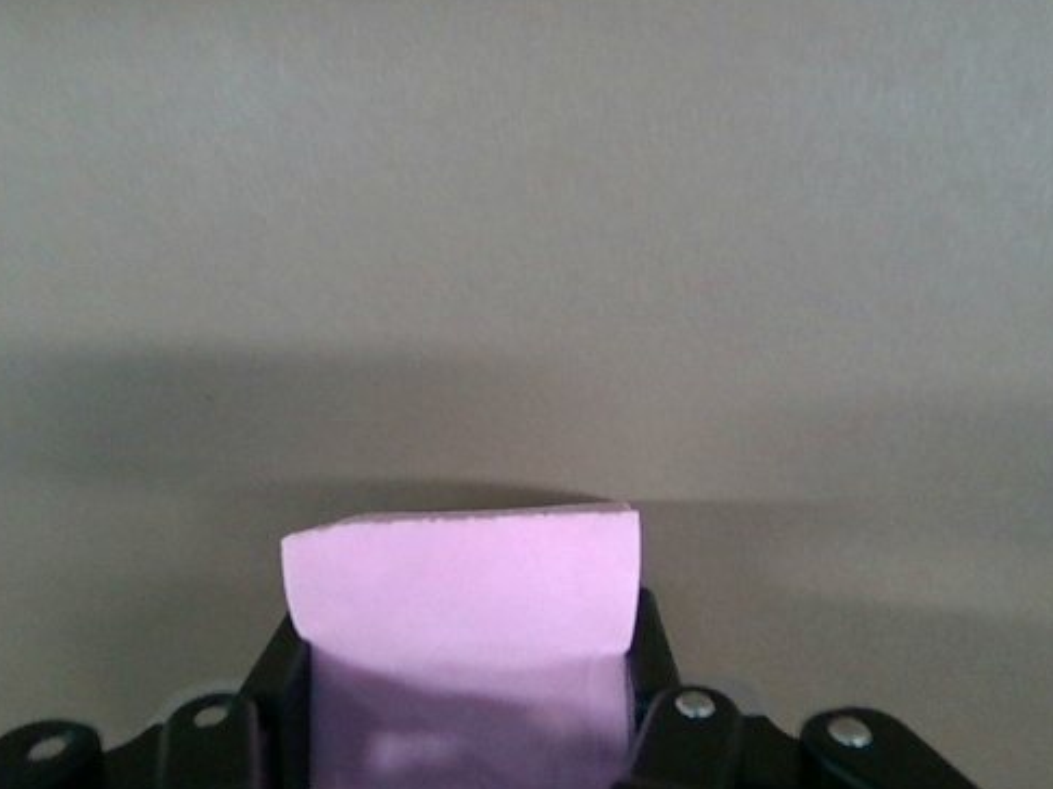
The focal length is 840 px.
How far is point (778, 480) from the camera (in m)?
0.19
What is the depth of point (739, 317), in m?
0.19
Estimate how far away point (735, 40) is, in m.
0.18
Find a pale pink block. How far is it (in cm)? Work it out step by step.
Pixel: (471, 636)
Edges: (315, 671), (625, 671)
Size in the image = 625 - 315 = 310 px
True size ≈ 4.8 cm
Distance from the camera = focal length · true size / size in the image = 840 · 4.8 / 310 = 13.0 cm
